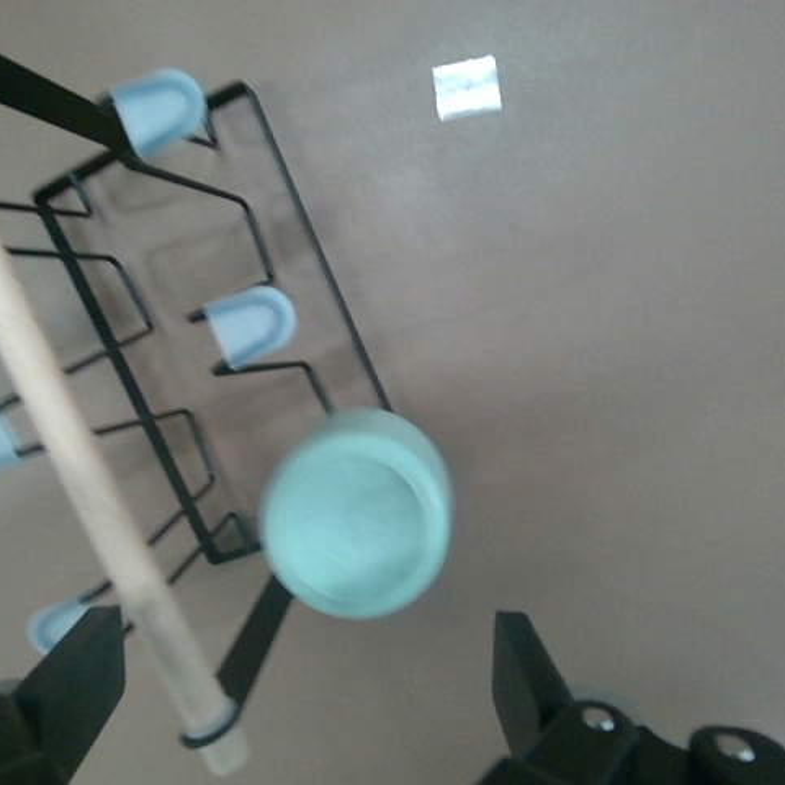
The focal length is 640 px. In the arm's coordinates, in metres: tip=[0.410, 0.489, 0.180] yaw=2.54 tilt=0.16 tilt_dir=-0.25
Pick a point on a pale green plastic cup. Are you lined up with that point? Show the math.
Pale green plastic cup: pixel (355, 514)
Going straight down, the gripper lands at: (340, 558)
Offset right in the picture ~ 0.004 m
Offset up in the picture ~ 0.015 m
Picture right, in the arm's axes = (cos(yaw), sin(yaw)) = (cos(2.54), sin(2.54)) = (-0.824, 0.566)
Picture up, in the arm's axes = (-sin(yaw), cos(yaw)) = (-0.566, -0.824)
Move = offset right * picture right + offset up * picture up = 0.004 * (-0.824, 0.566) + 0.015 * (-0.566, -0.824) = (-0.012, -0.010) m
Goal = tip + move = (0.410, 0.489) + (-0.012, -0.010) = (0.398, 0.479) m
Distance to move = sqrt((-0.012)**2 + (-0.010)**2) = 0.016 m
Lined up (within 0.02 m)? 0.016 < 0.02, so yes
